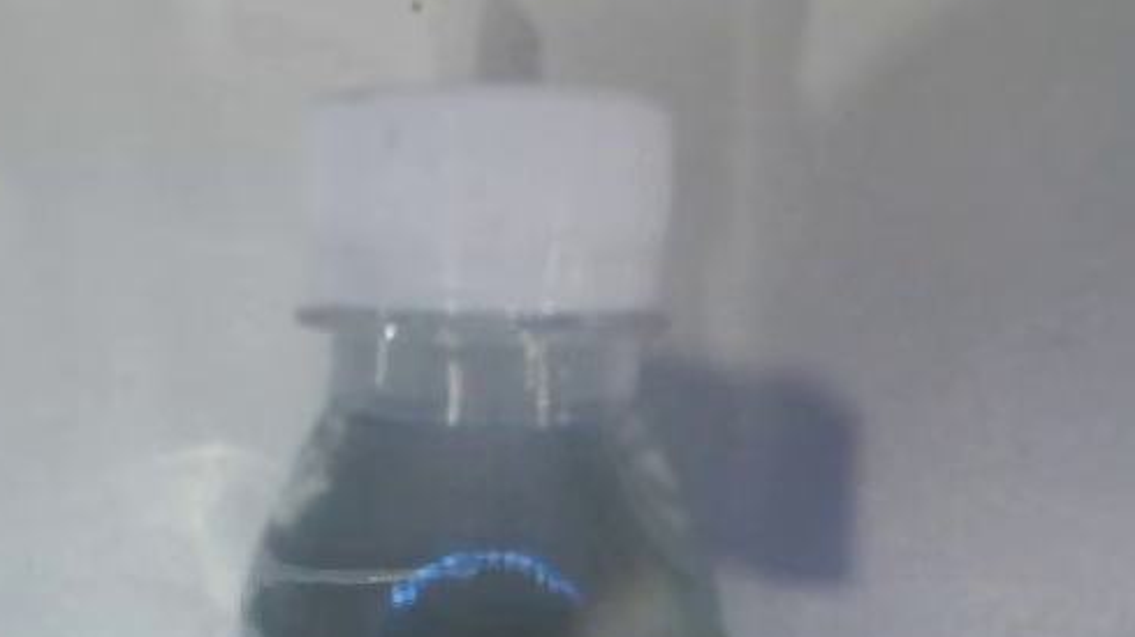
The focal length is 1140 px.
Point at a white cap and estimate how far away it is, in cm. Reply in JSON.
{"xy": [482, 200], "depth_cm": 13.0}
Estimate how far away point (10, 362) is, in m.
0.14
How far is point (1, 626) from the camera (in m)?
0.15
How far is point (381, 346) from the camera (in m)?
0.14
